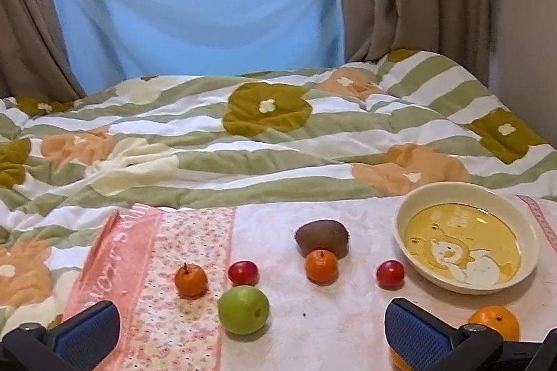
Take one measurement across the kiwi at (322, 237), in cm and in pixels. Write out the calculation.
Real span ≈ 6.6 cm
Opposite edges: (294, 236), (348, 239)
Span in pixels = sqrt((348 - 294)^2 + (239 - 236)^2) = 54 px
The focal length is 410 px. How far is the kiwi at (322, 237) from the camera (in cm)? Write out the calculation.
Distance from the camera = focal length * real span / span in pixels = 410 * 6.6 / 54 = 50.1 cm
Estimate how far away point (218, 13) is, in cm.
152.1
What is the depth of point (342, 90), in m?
1.252
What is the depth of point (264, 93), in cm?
119.7
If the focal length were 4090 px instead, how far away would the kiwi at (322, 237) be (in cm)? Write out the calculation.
Distance from the camera = focal length * real span / span in pixels = 4090 * 6.6 / 54 = 499.9 cm
